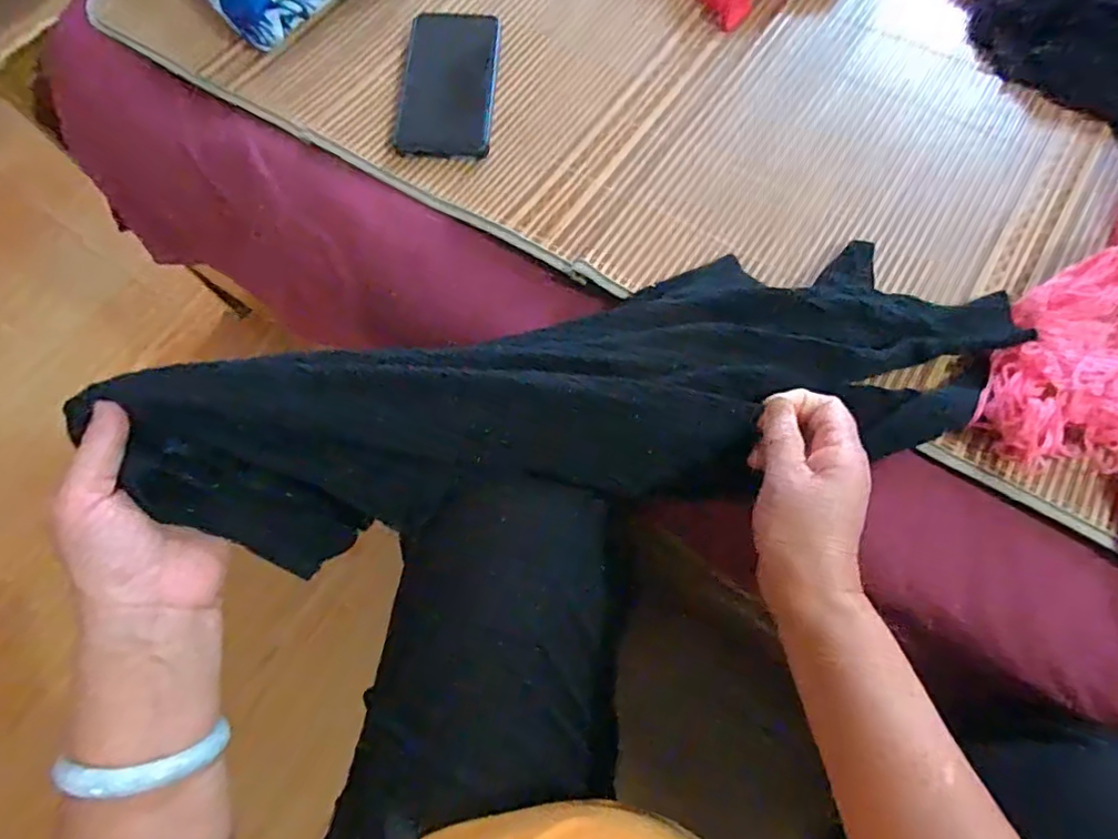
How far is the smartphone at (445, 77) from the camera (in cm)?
53.9
